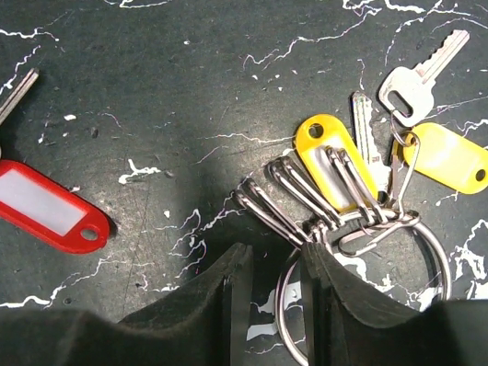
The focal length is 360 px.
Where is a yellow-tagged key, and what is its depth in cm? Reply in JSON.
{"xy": [450, 158], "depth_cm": 16.5}
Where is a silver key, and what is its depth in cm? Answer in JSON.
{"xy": [413, 85], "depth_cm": 16.0}
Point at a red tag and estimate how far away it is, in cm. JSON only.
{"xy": [30, 200], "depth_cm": 12.5}
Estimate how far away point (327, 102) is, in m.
0.155
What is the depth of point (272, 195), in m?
0.154
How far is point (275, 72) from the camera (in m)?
0.149
